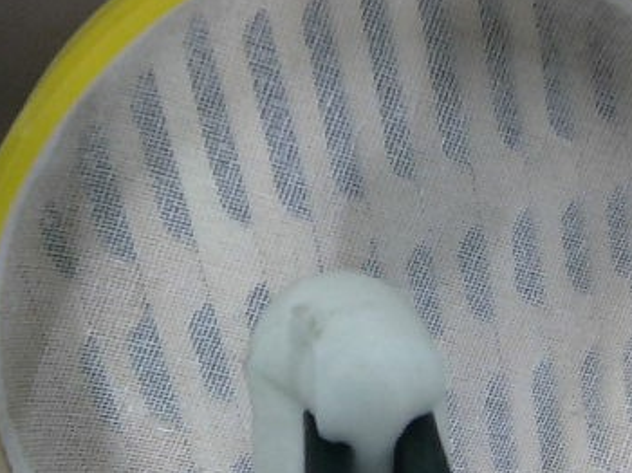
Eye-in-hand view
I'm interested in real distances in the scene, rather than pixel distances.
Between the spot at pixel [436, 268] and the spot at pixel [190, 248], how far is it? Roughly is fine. Roughly 3in
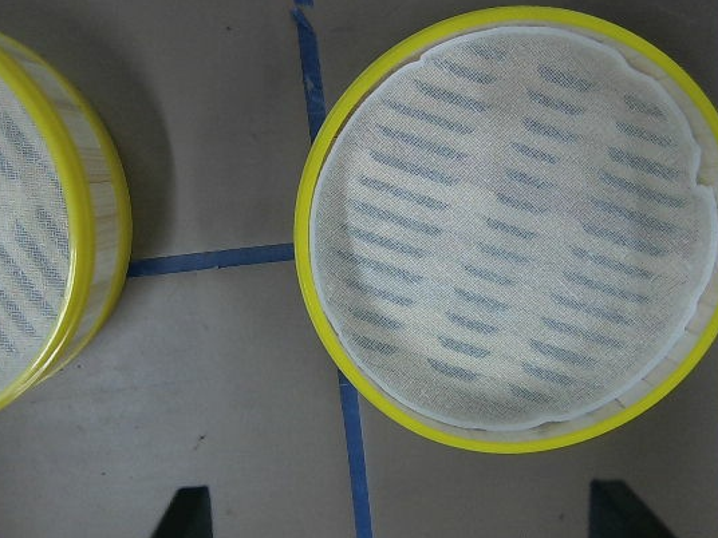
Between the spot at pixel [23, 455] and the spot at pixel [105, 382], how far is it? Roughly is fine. Roughly 3in
